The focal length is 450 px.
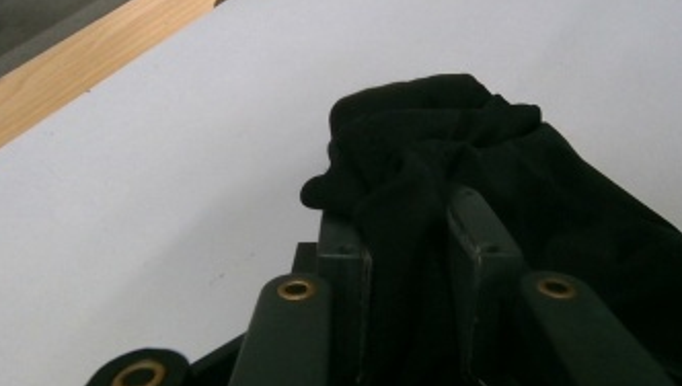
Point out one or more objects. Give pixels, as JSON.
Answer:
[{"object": "cloth", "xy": [489, 171]}]

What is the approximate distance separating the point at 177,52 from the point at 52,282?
6.79 inches

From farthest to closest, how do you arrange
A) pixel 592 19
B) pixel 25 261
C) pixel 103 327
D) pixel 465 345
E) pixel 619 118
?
pixel 592 19 → pixel 619 118 → pixel 25 261 → pixel 103 327 → pixel 465 345

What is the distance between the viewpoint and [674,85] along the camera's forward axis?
0.27 metres

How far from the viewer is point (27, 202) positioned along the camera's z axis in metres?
0.26

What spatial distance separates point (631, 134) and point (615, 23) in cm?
9.9

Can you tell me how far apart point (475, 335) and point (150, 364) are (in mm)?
53

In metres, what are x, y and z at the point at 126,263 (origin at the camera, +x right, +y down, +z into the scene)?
(-0.112, 0.037, 0.235)

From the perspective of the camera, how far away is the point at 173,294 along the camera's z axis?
0.735 ft

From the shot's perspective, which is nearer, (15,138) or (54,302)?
(54,302)

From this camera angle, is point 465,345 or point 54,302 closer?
point 465,345

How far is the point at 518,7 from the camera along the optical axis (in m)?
0.32

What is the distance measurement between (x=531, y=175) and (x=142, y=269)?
7.59 inches

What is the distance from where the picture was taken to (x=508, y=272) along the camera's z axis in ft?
0.25

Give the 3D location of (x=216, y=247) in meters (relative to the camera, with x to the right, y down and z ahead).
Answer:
(-0.065, 0.029, 0.236)

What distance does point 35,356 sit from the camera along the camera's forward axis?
0.21 meters

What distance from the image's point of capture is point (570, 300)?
68 mm

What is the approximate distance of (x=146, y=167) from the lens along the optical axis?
0.875 feet
